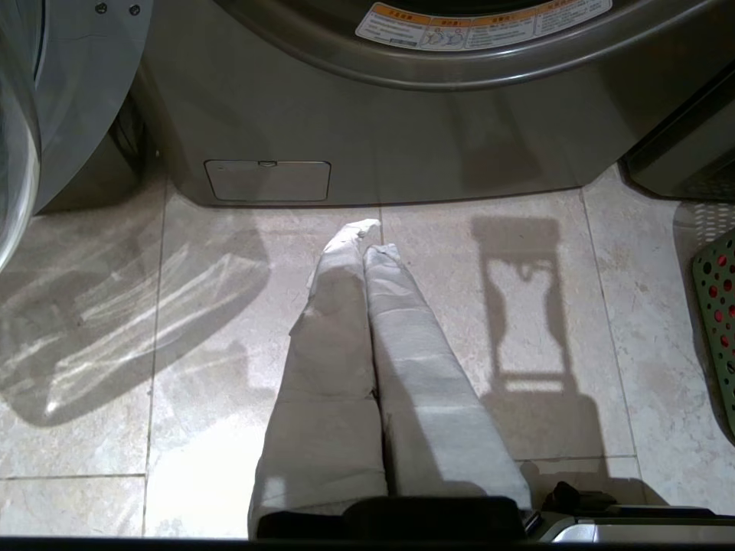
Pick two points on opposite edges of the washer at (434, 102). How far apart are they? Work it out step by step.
Real size ≈ 61.9 cm
Endpoints: (142, 102), (682, 102)
Apparent size = 682 - 142 = 540 px
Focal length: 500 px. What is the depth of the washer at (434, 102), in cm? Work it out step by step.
Depth = focal length × real size / apparent size = 500 × 61.9 / 540 = 57.3 cm
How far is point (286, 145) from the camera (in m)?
0.598
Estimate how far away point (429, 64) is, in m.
0.505
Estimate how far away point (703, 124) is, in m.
0.640
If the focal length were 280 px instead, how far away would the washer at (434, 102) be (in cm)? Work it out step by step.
Depth = focal length × real size / apparent size = 280 × 61.9 / 540 = 32.1 cm
